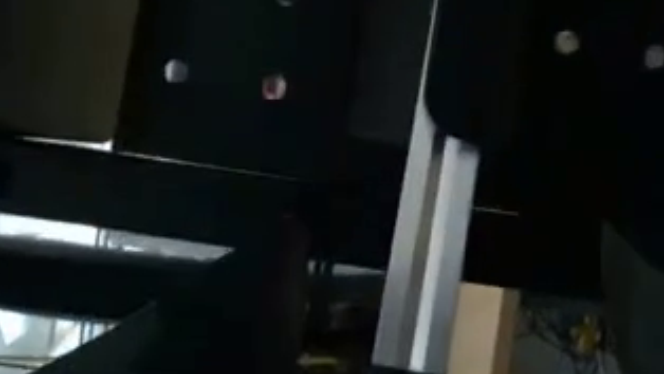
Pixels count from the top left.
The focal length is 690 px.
How far do you reckon the surface at (322, 121) is from the surface at (588, 341)? Report lengths in cm. -> 245.8 cm
Say the depth of the surface at (290, 298). Report lengths in cm. -> 9.3 cm
closer one? the surface at (227, 362) / the surface at (30, 22) -> the surface at (227, 362)
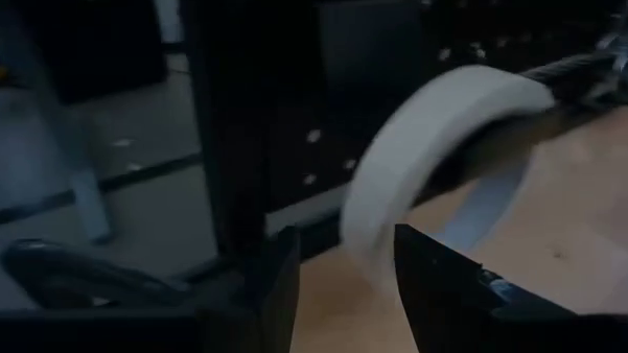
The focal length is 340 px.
How far do you reckon the surface at (359, 186) is from the surface at (278, 182)? Report lengths in cm. -> 8.5 cm
Say the depth of the surface at (294, 238). Report lengths in cm. -> 9.4 cm
closer one? the surface at (437, 7) / the surface at (245, 111) -> the surface at (245, 111)
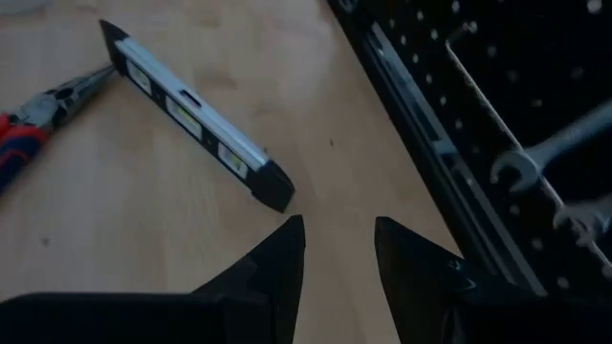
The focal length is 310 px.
How far do you reckon the surface at (501, 256) is from the surface at (494, 212)? Report lengths in cm. -> 4.0 cm
Say the depth of the surface at (172, 176). Report lengths in cm. -> 25.2 cm
closer one? the surface at (358, 64) / the surface at (231, 237) -> the surface at (231, 237)
